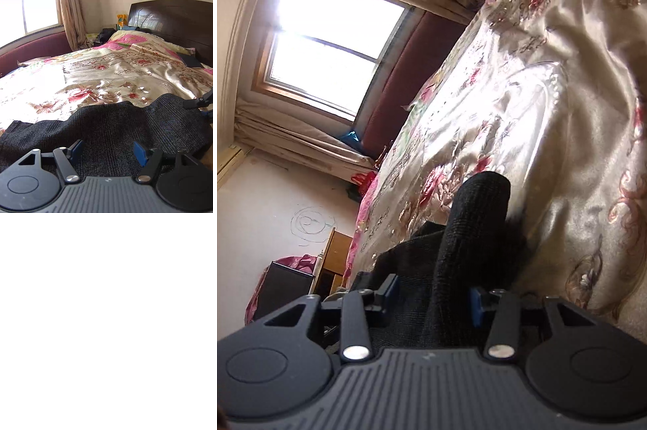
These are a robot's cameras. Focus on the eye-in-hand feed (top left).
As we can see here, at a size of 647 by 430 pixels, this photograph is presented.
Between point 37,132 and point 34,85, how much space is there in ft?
1.405

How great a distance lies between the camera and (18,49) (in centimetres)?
148.3

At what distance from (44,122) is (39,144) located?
6.7 cm

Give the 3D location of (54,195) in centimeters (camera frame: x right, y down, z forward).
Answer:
(-2.5, 4.1, 4.2)

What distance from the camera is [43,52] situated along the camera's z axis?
1717 millimetres

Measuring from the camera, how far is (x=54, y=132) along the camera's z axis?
0.662ft

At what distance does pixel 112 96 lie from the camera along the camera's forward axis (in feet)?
1.286

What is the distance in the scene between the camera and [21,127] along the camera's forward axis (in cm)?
22.0

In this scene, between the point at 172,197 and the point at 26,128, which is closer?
the point at 172,197

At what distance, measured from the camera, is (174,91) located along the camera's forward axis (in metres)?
0.378

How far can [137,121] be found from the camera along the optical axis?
24.6 centimetres

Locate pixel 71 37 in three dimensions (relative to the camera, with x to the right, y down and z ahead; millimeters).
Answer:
(-618, -1213, 1829)

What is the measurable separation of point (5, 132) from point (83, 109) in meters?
0.185

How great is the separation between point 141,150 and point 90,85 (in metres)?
0.396

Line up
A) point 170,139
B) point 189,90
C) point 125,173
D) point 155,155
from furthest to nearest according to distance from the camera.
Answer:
point 189,90, point 170,139, point 125,173, point 155,155

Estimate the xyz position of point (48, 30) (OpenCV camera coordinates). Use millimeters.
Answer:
(-1028, -1380, 1690)

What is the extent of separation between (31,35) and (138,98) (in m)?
2.244

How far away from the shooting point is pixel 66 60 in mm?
850

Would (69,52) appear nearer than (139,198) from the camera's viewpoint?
No

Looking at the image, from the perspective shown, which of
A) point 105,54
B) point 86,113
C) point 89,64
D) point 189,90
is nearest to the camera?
point 86,113

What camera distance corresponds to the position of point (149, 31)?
43.38 inches

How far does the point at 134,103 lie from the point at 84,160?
0.751 ft

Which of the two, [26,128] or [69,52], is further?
[69,52]
